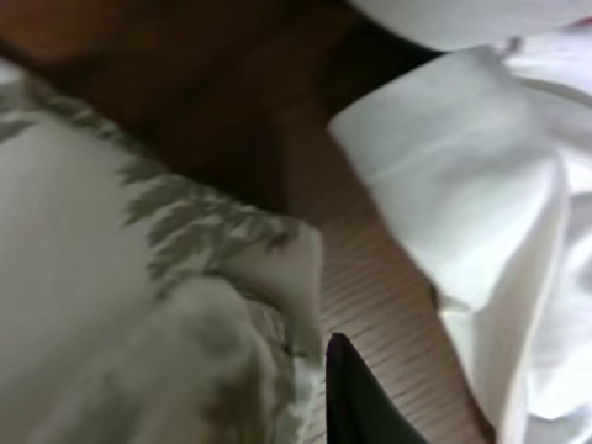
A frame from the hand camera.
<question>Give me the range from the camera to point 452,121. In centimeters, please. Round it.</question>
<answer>10 cm</answer>
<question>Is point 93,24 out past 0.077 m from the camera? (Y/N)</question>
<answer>Y</answer>
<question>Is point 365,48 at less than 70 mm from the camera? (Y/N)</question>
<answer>N</answer>
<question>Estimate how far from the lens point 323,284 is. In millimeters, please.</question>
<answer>135 mm</answer>
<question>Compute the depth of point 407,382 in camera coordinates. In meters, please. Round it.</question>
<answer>0.15 m</answer>
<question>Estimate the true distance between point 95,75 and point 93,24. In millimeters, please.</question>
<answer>14 mm</answer>
